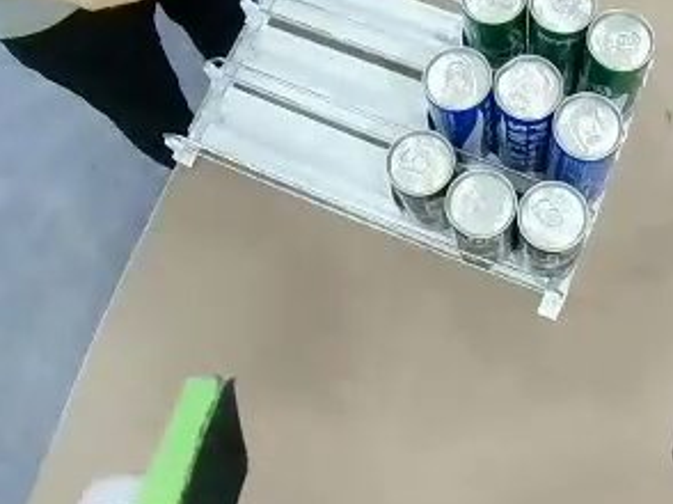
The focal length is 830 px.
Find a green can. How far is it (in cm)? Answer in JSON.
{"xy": [495, 19], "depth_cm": 62.2}
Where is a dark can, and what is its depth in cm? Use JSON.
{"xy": [527, 83], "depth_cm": 60.1}
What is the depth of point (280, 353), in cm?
68.3
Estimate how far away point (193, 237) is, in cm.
72.2
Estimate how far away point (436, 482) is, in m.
0.641
